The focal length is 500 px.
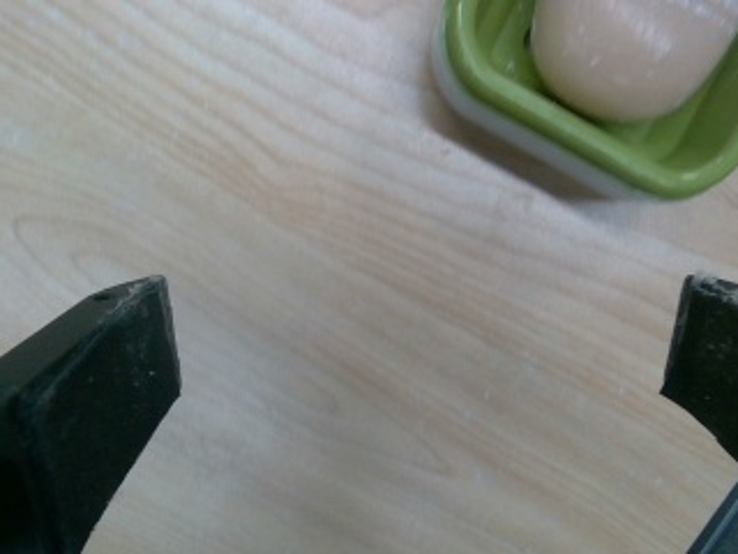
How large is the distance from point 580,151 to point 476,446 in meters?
0.109

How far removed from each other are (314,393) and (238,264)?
5.3 cm

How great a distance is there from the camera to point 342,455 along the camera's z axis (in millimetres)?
183

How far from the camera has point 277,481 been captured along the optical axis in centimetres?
18.5

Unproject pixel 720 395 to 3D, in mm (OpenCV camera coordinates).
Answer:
(56, 19, 76)

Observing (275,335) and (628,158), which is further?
(275,335)

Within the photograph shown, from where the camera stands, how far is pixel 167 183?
169 millimetres

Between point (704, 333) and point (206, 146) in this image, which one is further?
point (206, 146)

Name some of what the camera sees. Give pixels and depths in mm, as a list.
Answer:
- pale soap (626, 47): 130 mm

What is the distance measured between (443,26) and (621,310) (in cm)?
11.3

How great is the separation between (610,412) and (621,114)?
105 millimetres

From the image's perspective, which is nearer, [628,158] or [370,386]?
[628,158]

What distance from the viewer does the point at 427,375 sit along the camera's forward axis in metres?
0.178

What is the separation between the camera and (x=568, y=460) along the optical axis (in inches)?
7.15

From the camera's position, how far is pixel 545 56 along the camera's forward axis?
13.6 centimetres

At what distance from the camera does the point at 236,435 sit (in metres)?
0.182

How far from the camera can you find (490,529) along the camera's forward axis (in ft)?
0.611

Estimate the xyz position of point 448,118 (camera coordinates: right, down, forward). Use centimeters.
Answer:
(2.7, -5.3, 16.5)
